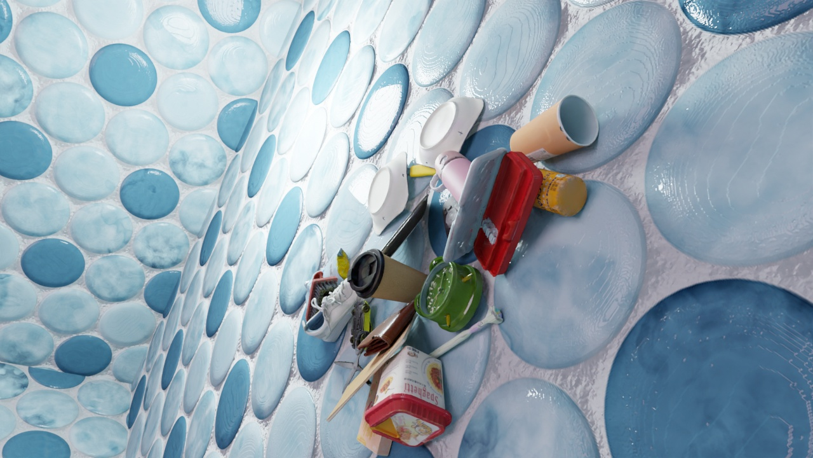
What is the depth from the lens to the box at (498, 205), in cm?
87.8
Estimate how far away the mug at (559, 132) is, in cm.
88.6
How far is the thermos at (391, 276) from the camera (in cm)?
107.4
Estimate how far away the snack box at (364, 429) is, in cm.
107.6
